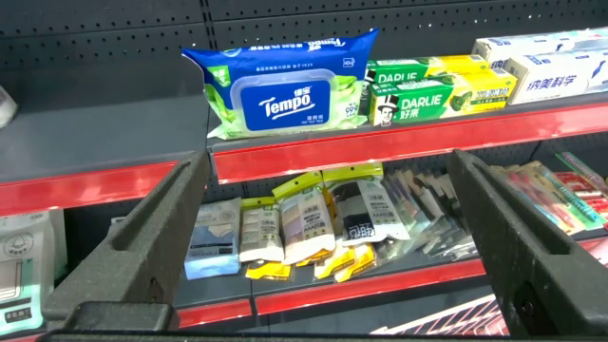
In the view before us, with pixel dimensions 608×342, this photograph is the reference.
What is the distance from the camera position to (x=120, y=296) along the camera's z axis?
0.069 metres

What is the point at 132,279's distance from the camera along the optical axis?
73 millimetres

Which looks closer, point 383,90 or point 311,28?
point 383,90

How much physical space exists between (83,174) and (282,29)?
1.191 feet

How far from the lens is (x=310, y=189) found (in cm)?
74.0

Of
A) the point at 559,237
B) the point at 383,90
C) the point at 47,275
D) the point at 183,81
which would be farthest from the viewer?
the point at 47,275

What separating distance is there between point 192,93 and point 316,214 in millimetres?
379

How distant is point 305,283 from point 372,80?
1.384ft

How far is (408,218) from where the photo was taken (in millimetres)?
637

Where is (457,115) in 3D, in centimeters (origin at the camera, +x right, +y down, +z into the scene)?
(16.0, -5.9, 32.4)

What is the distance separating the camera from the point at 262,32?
512 millimetres

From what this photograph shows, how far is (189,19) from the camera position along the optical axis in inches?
19.17

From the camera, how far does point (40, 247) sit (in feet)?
2.183

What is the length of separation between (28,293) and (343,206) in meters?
0.663

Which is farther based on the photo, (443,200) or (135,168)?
(443,200)

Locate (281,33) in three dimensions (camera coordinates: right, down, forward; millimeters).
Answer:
(-36, -230, 517)

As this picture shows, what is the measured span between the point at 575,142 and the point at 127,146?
3.407 feet

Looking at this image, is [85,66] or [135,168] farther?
[85,66]

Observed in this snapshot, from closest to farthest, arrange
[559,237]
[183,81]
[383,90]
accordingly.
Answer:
1. [559,237]
2. [383,90]
3. [183,81]

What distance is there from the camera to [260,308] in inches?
25.00

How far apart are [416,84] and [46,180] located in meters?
0.383

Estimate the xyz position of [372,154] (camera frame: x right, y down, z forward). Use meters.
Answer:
(0.071, -0.018, 0.318)

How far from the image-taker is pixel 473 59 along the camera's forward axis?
0.351m
